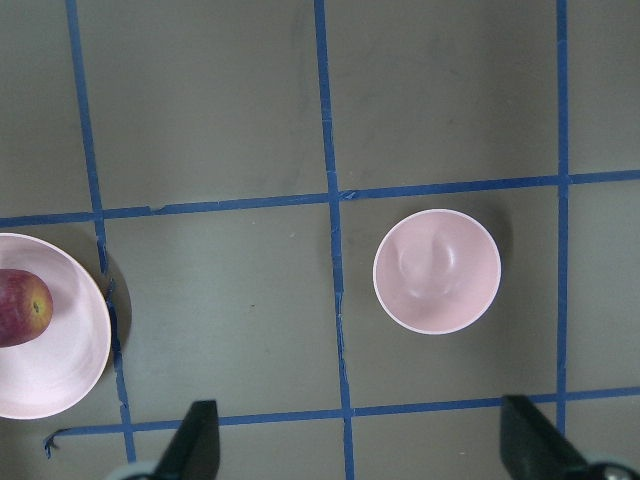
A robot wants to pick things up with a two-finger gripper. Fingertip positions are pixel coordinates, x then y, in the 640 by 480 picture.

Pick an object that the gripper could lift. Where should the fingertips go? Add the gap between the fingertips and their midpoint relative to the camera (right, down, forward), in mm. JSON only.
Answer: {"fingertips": [[439, 268], [511, 258]], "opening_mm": 71, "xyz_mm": [152, 22, 458]}

